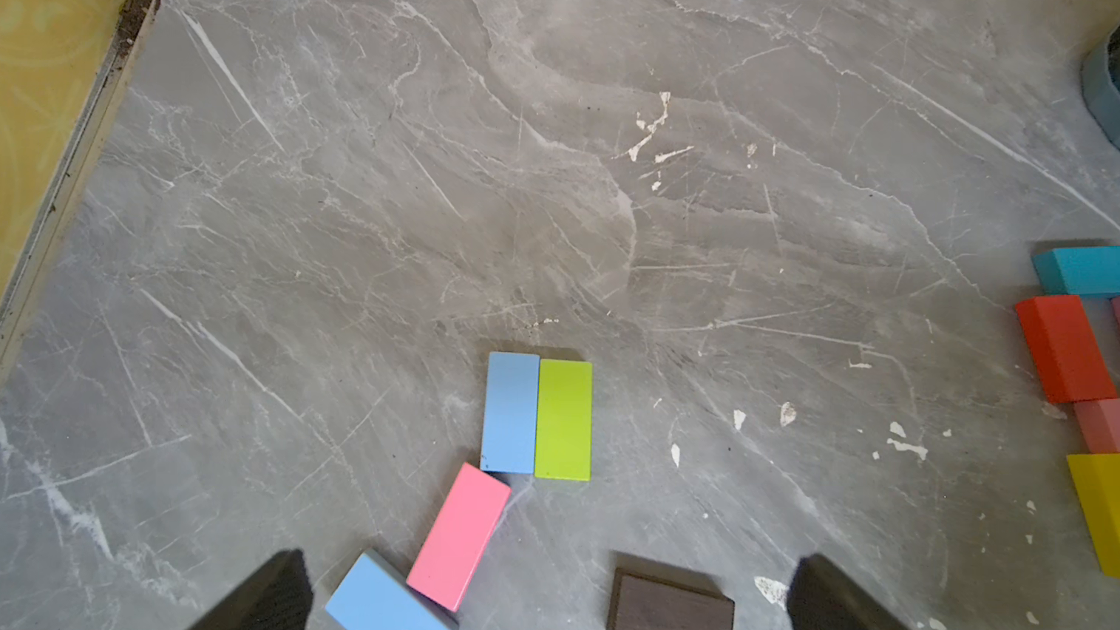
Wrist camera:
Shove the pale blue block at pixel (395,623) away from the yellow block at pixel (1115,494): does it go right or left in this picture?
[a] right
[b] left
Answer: [b]
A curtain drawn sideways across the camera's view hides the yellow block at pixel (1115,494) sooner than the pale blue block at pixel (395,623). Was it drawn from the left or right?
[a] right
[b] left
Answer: [a]
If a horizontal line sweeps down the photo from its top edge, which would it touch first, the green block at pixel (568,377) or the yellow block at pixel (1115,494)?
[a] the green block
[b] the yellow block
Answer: [a]
